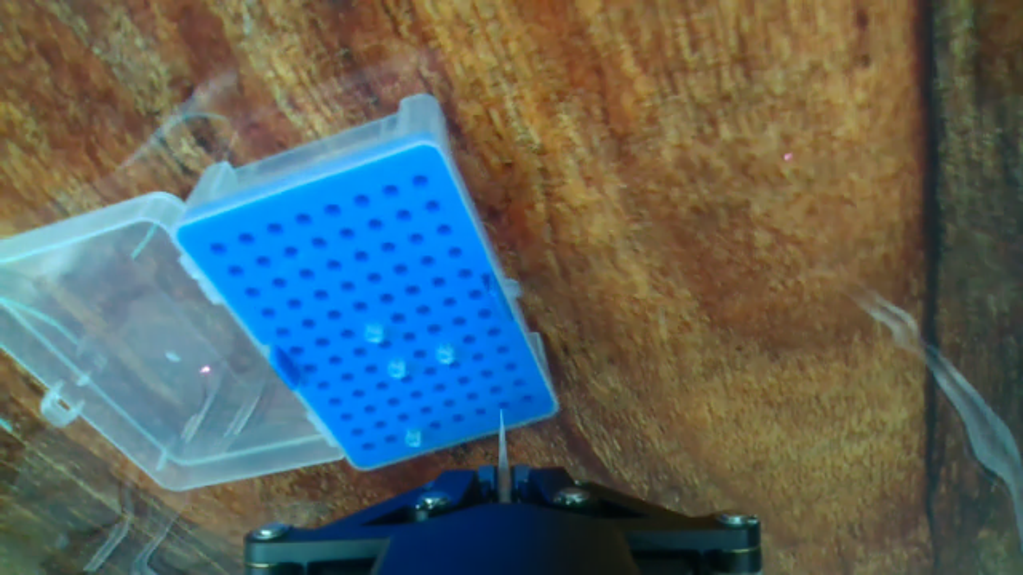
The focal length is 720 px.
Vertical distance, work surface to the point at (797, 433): 0.0 cm
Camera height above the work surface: 21.1 cm
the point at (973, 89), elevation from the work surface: 0.0 cm
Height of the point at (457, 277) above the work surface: 3.4 cm
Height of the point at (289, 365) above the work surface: 3.5 cm
